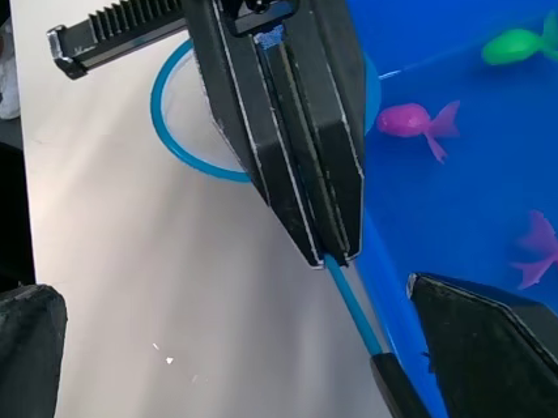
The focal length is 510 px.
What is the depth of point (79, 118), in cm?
35.6
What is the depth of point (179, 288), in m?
0.264
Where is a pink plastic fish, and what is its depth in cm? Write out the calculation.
Location: (408, 120)
Endpoints: (400, 105), (458, 136)
Size in pixels = √((458 - 400)² + (136 - 105)²) = 66 px
Actual size ≈ 3.1 cm
Depth = focal length × actual size / size in pixels = 510 × 3.1 / 66 = 24.0 cm
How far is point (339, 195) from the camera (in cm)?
10.9
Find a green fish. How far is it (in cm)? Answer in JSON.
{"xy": [515, 45], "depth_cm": 22.7}
